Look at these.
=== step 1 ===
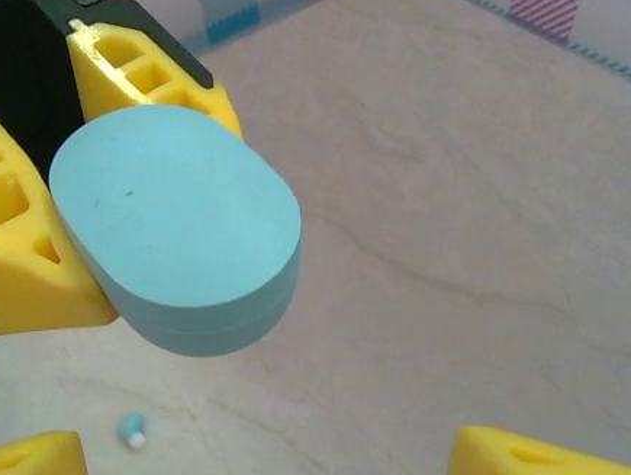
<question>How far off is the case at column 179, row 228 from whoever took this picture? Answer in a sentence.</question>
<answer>I'd estimate 10.2 centimetres.</answer>
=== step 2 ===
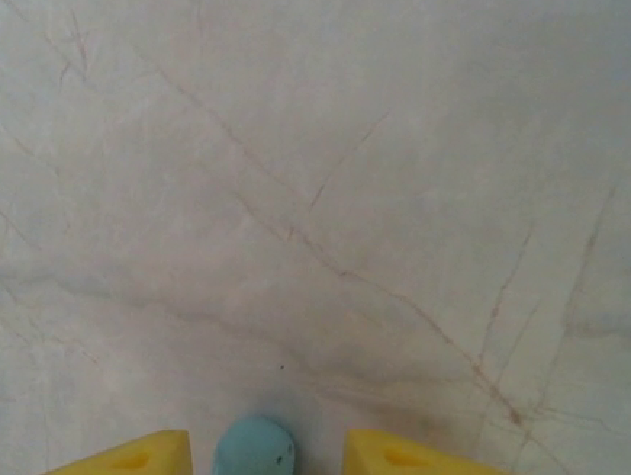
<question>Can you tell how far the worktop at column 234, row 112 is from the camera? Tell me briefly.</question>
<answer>Close to 9.8 centimetres.</answer>
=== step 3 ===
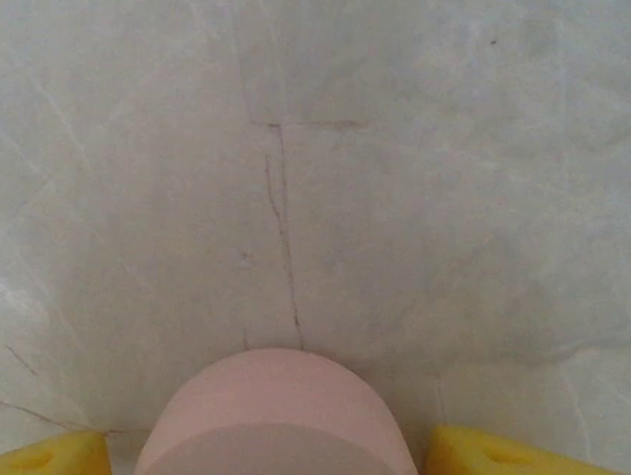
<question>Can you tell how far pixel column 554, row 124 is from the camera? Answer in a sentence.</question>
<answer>It's 8.0 centimetres away.</answer>
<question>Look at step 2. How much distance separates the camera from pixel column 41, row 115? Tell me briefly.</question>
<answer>Somewhere near 11.2 centimetres.</answer>
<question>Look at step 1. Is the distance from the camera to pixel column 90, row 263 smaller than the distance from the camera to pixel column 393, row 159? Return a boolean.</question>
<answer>true</answer>
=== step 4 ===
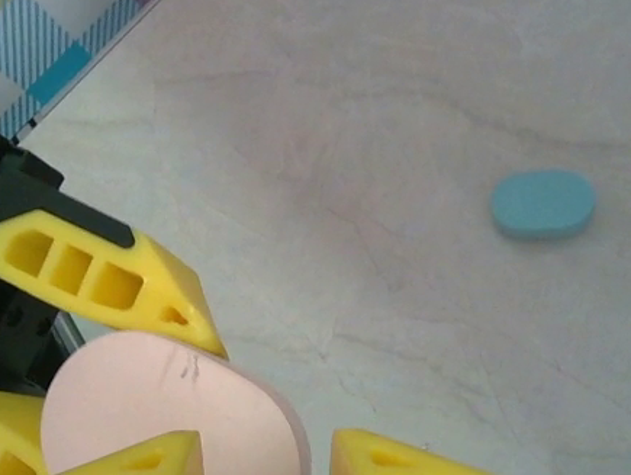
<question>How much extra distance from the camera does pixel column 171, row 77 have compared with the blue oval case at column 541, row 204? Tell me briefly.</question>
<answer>19.1 centimetres, approximately.</answer>
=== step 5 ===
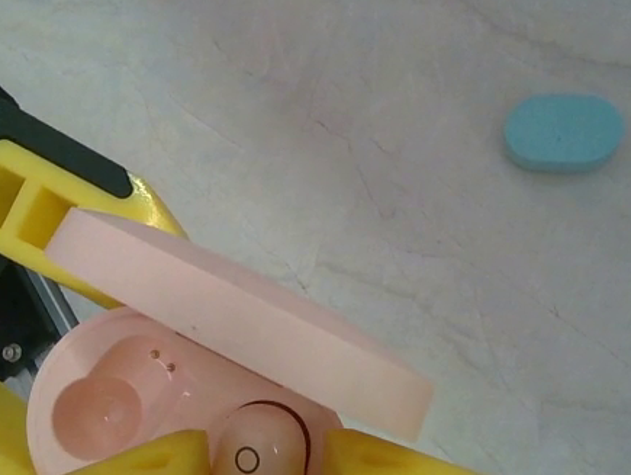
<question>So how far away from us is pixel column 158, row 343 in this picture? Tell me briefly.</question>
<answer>Approximately 9.8 centimetres.</answer>
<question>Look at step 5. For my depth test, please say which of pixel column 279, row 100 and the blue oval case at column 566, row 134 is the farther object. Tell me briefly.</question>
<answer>Pixel column 279, row 100, by depth.</answer>
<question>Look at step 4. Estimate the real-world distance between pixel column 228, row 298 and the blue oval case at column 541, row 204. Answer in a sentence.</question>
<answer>It's about 23.3 centimetres.</answer>
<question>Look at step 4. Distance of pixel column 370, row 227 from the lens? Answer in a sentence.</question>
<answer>The depth is 43.1 centimetres.</answer>
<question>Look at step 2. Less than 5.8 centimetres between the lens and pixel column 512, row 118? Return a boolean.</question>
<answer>false</answer>
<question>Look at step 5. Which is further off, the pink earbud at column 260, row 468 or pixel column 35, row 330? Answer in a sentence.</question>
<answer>The farther one is pixel column 35, row 330.</answer>
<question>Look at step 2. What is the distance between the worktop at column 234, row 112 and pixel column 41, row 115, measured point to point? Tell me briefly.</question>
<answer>Straight line: 4.5 centimetres.</answer>
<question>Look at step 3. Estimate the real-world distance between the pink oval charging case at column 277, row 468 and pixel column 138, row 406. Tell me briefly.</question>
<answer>Somewhere around 3.7 centimetres.</answer>
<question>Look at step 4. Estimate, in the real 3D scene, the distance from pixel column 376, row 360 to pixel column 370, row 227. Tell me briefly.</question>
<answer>Straight line: 9.9 centimetres.</answer>
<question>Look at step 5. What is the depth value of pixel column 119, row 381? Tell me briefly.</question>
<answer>Approximately 9.9 centimetres.</answer>
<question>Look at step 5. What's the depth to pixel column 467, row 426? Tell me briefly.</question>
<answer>Depth: 33.1 centimetres.</answer>
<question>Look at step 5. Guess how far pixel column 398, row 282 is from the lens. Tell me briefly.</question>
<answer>Roughly 35.8 centimetres.</answer>
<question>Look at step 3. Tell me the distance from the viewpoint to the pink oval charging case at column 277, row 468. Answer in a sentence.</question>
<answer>I'd say 6.5 centimetres.</answer>
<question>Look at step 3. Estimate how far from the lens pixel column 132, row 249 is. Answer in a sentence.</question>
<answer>It's about 8.4 centimetres away.</answer>
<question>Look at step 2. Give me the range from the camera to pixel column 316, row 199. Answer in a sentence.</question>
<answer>Pixel column 316, row 199 sits about 9.6 centimetres away.</answer>
